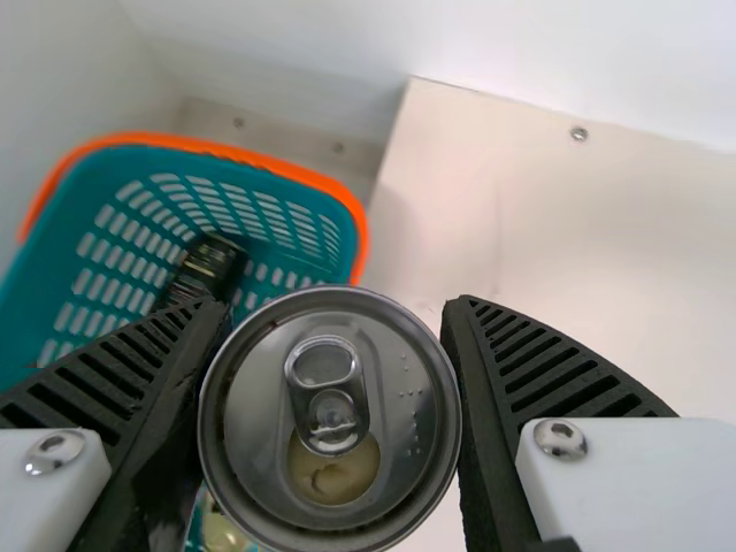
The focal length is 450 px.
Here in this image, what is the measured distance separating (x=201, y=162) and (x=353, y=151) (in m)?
0.24

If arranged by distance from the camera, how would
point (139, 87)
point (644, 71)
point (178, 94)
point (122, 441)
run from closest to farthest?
point (122, 441), point (644, 71), point (139, 87), point (178, 94)

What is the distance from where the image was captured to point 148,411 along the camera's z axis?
3.19 inches

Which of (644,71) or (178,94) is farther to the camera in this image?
(178,94)

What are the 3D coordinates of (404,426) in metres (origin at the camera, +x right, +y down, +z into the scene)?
(0.008, 0.034, 0.097)

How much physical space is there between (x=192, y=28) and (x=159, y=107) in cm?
14.1

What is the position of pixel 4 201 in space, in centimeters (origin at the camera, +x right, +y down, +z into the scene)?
(-35.4, -6.5, 43.1)

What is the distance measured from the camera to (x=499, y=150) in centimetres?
42.4

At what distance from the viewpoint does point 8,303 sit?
0.34 metres

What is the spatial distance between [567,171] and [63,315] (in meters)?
0.48

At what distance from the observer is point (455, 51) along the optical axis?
15.76 inches

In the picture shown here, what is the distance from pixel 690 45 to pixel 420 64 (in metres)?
0.22

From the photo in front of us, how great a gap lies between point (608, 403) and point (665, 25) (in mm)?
358

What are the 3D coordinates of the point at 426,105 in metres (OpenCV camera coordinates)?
(0.057, -0.161, 0.439)

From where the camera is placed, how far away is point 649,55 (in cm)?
34.7

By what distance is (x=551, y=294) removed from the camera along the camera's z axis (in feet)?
1.27

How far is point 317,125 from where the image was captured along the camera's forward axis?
584 millimetres

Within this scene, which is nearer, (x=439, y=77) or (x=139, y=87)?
(x=439, y=77)

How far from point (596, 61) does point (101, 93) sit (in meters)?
0.50

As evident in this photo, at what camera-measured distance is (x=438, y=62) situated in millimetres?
419

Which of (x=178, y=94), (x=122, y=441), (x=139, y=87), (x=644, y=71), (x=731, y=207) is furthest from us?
(x=178, y=94)

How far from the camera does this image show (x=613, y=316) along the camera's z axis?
0.38m

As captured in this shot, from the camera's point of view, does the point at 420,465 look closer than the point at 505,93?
Yes
